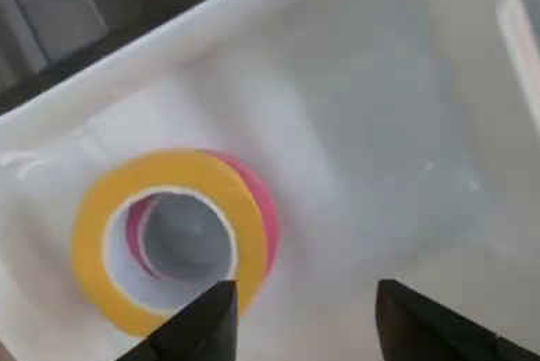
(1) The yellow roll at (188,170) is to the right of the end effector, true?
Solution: no
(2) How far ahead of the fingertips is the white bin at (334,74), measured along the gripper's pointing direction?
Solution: 0.095m
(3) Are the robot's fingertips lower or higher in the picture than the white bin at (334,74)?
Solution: lower
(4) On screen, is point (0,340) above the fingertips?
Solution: no
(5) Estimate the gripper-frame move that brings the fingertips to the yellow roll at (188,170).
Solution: 0.035m to the left; 0.022m up; 0.038m forward
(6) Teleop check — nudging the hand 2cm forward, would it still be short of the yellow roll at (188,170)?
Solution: yes
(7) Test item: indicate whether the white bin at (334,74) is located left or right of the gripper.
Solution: right
